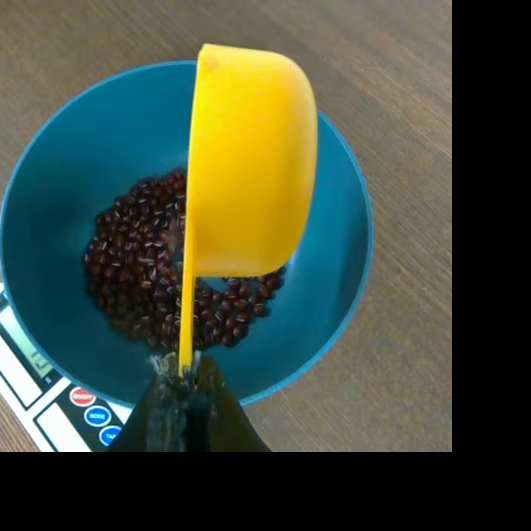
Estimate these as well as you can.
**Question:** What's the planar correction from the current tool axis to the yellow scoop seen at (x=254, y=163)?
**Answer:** 1.5 cm to the right; 4.4 cm up.

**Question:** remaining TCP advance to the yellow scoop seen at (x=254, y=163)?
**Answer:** 2.4 cm.

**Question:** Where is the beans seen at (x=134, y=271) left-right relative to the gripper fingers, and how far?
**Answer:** 3.4 cm to the left.

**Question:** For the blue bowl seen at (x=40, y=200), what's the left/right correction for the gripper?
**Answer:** 7.9 cm to the left.

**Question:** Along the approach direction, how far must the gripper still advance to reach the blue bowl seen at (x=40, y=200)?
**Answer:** 12.4 cm.

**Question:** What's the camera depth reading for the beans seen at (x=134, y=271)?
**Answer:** 23.5 cm.

